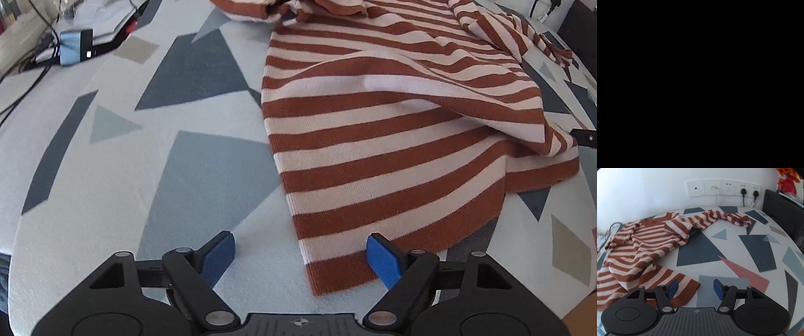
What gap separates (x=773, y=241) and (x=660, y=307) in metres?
0.353

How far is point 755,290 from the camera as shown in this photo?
2.99 inches

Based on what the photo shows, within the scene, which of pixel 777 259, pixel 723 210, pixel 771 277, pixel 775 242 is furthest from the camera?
pixel 723 210

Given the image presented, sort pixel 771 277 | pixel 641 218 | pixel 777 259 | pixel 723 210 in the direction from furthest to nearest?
pixel 641 218 > pixel 723 210 > pixel 777 259 > pixel 771 277

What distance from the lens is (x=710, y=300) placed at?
6.26 inches

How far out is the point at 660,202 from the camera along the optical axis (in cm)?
46.7

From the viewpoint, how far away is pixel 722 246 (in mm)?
252

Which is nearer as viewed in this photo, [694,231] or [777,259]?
[777,259]

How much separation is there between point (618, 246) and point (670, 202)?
1.198 ft

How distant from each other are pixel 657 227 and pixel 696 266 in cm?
26.2

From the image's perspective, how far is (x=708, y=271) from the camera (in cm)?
20.2

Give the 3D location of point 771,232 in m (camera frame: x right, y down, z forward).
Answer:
(0.294, -0.098, 0.282)

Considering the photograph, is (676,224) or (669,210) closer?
(676,224)

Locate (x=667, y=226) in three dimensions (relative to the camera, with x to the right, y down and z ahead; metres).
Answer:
(-0.087, -0.093, 0.277)

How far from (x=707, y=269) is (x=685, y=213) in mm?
337

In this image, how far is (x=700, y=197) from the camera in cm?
47.7

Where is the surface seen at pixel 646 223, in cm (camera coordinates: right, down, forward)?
(-23.8, -16.5, 40.9)

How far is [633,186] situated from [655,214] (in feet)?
0.772

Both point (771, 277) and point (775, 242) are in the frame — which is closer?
point (771, 277)

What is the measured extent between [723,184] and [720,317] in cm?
56.9

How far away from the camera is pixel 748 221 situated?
287 mm

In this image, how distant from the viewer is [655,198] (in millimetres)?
442

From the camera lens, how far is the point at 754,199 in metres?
0.425
